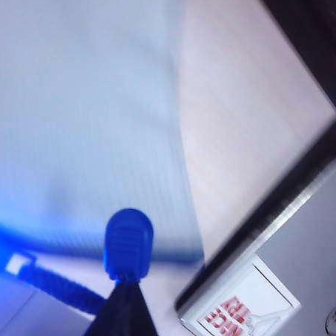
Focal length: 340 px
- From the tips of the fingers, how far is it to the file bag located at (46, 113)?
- Roughly 19.7 cm.
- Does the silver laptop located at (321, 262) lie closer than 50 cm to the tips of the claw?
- Yep.
